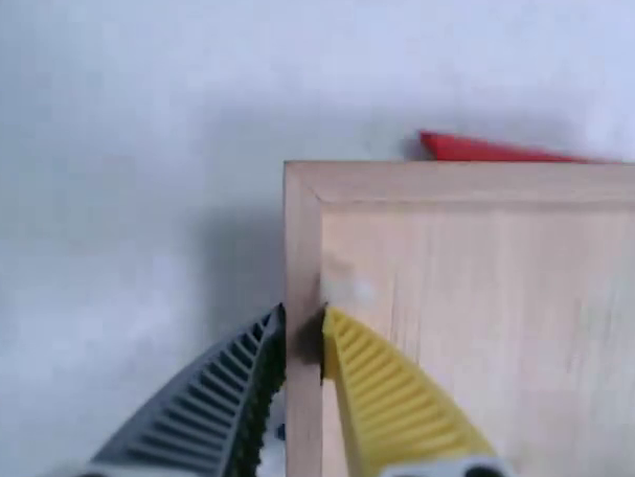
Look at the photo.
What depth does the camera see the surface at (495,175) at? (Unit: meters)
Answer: Approximately 0.126 meters.
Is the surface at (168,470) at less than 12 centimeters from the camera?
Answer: yes
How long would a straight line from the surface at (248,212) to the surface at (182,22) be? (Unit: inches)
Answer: My estimate is 2.4 inches.
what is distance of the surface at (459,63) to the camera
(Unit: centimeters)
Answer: 15.2 centimeters.
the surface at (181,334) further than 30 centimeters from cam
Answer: no
